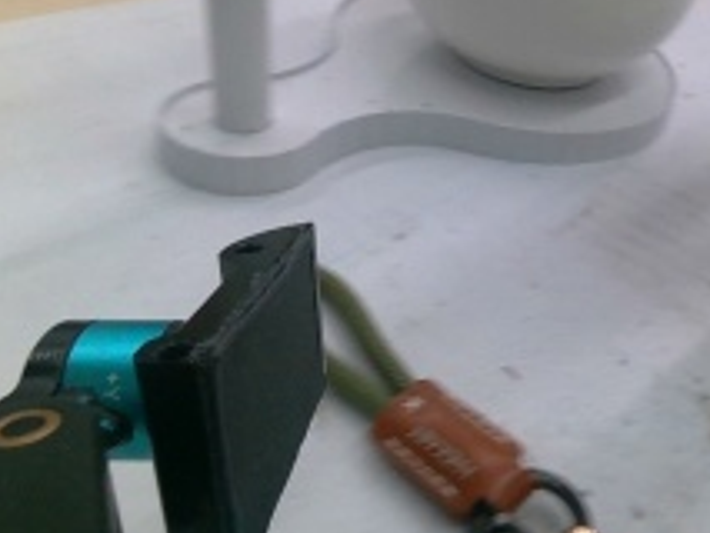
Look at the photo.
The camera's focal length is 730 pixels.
- how far apart the surface at column 218, row 438 and the surface at column 325, row 334
No need to be exact.
- From the surface at column 218, row 438 to the surface at column 325, row 334 it is 5 inches.
- Can you see the keychain? (yes/no)
- yes
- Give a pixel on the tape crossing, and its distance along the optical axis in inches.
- I can't tell, because I don't see any tape crossing.
